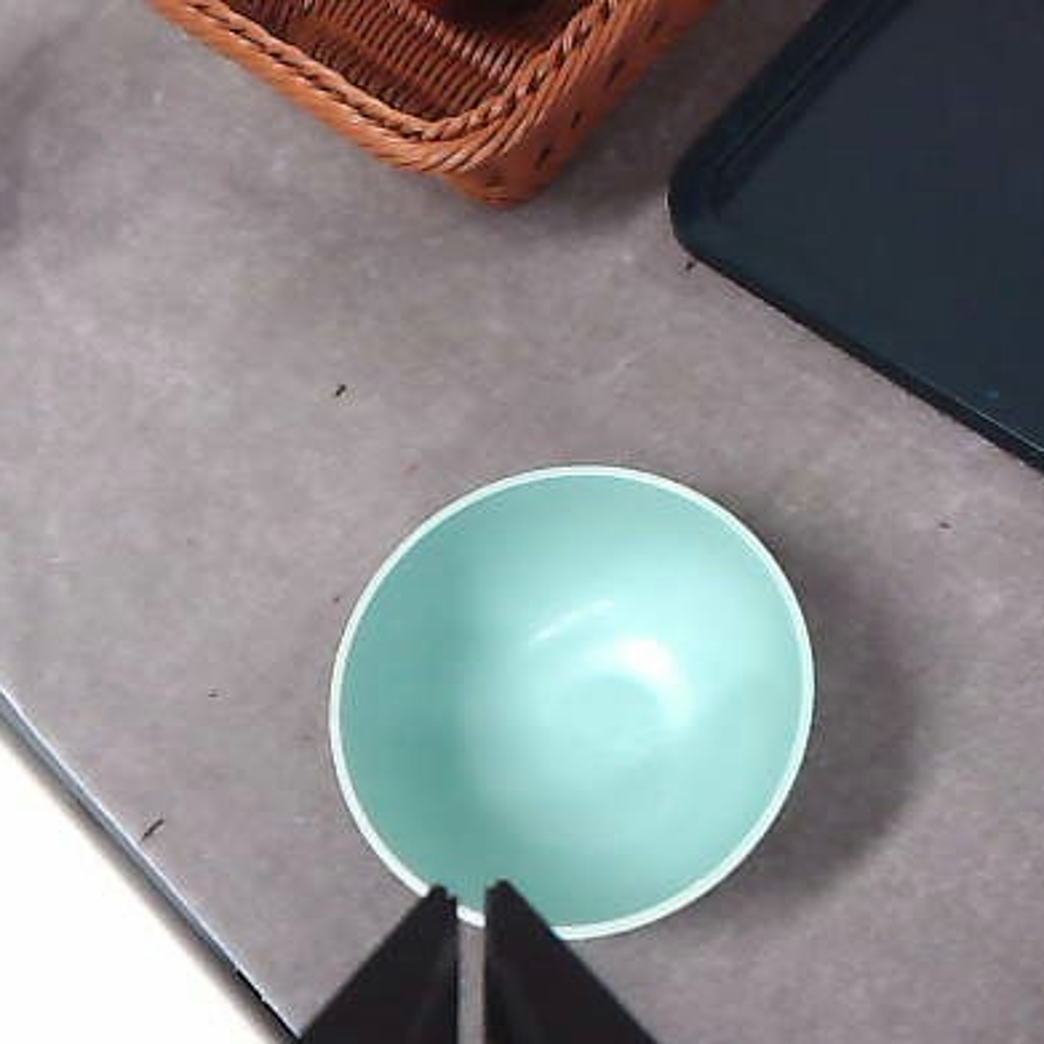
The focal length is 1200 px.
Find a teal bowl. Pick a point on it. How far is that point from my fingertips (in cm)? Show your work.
Where the fingertips would meet: at (474, 926), depth ≈ 12.3 cm
Teal bowl: at (570, 682), depth ≈ 34.3 cm
Forward = object depth − fingertip depth = 34.3 − 12.3 = 22.0 cm
Right of the fingertips ≈ 2.9 cm
Down from the fingertips ≈ -1.7 cm
Straight-line distance = √(forward² + right² + down²) = √(22.0² + 2.9² + (-1.7)²) = 22.3 cm
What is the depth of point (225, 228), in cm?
44.7
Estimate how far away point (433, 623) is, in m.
0.33
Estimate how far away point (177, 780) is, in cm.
37.5
